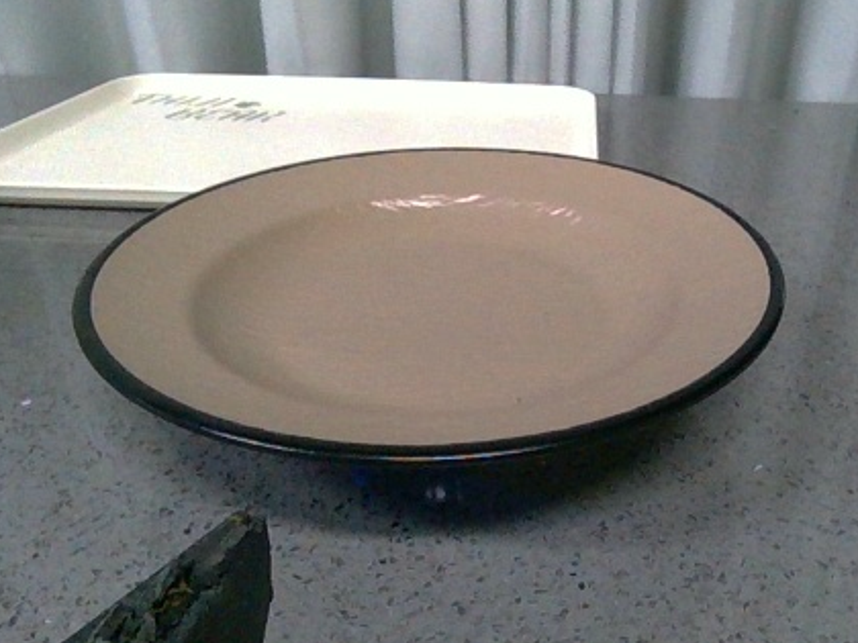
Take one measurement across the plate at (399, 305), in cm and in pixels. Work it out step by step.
True size ≈ 20.8 cm
Edge pixels: (74, 305), (781, 305)
Apparent size = 781 - 74 = 707 px
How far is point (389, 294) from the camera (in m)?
0.31
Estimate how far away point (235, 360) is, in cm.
25.8
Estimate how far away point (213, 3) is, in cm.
69.4
